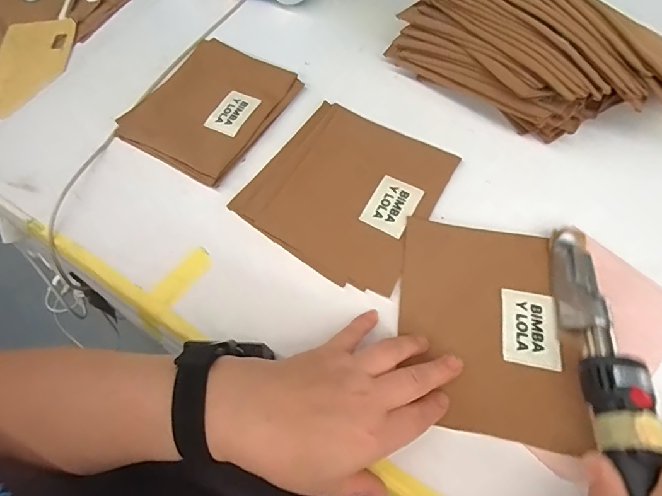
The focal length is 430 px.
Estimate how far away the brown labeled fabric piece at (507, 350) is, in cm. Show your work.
Endpoints: (498, 231), (500, 438)
Physical size ≈ 16.9 cm
Size in pixels = sqrt((500 - 498)^2 + (438 - 231)^2) = 207 px
Distance = focal length * physical size / size in pixels = 430 * 16.9 / 207 = 35.1 cm
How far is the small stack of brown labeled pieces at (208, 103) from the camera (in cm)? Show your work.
Endpoints: (114, 132), (301, 83)
Physical size ≈ 22.0 cm
Size in pixels = sqrt((301 - 114)^2 + (132 - 83)^2) = 193 px
Distance = focal length * physical size / size in pixels = 430 * 22.0 / 193 = 49.0 cm
